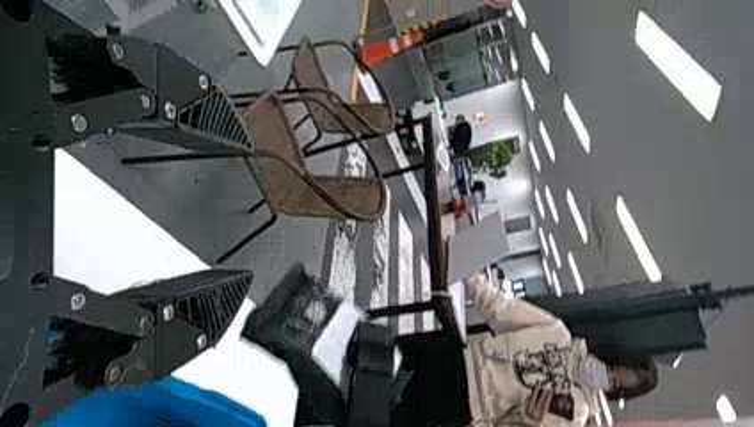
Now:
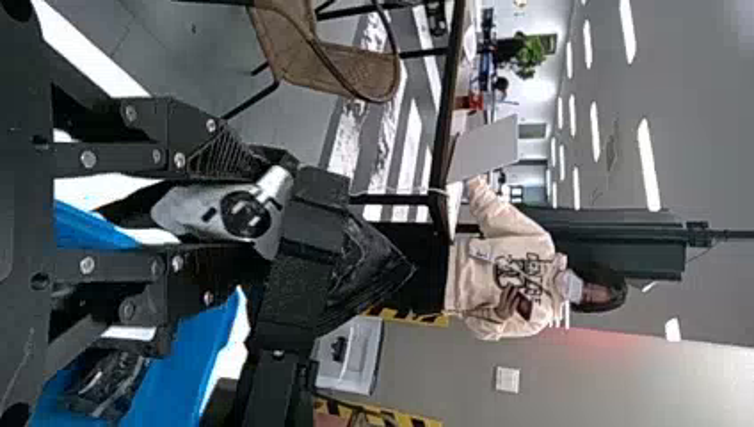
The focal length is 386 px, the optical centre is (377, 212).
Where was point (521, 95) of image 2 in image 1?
[499, 193]
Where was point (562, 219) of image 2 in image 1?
[570, 304]
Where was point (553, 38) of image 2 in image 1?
[516, 140]
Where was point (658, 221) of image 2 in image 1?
[663, 290]
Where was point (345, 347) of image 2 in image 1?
out of view
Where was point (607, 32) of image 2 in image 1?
[561, 129]
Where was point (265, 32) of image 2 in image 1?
[263, 175]
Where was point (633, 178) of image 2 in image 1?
[627, 253]
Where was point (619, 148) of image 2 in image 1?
[604, 227]
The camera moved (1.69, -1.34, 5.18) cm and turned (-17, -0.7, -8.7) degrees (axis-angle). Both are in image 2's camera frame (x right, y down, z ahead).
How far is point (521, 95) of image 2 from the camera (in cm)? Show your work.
In image 1: (499, 193)
Lens distortion: small
Corrected for the turn = (499, 193) rotated by (17, 0.7, 8.7) degrees = (522, 94)
Parallax in x = 522 − 521 = 1 px, too small to triangulate
Estimated depth ≈ 1002.0 cm
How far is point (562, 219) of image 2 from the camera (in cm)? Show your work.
In image 1: (570, 304)
Lens distortion: small
Corrected for the turn = (570, 304) rotated by (17, 0.7, 8.7) degrees = (562, 216)
Parallax in y = 216 − 219 = -3 px, too small to triangulate
Estimated depth ≈ 180.2 cm
